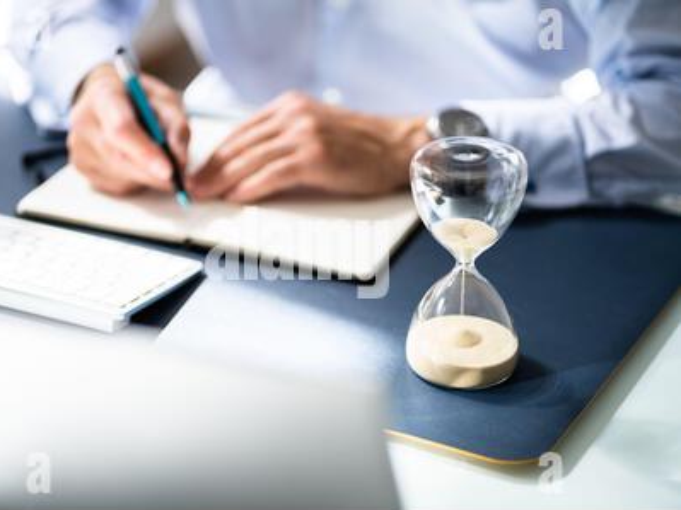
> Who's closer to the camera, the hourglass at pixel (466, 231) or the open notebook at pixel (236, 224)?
the hourglass
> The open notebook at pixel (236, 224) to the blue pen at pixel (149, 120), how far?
about 0.110 metres
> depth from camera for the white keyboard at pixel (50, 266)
about 1.048 metres
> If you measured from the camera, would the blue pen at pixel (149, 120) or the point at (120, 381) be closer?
the point at (120, 381)
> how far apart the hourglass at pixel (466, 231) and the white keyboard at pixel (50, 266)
about 0.271 metres
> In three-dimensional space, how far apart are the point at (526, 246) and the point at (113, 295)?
about 0.275 metres
